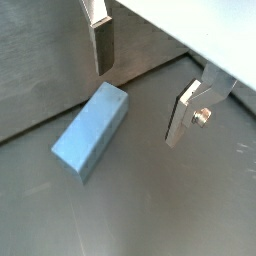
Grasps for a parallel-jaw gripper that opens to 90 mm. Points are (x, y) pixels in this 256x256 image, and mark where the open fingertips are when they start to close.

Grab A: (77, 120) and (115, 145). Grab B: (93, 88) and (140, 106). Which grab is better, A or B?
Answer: A

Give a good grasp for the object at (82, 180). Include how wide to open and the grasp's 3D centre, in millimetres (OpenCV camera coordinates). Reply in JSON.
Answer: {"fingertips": [[69, 122], [120, 150]], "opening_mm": 77, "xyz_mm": [-40, 6, 201]}

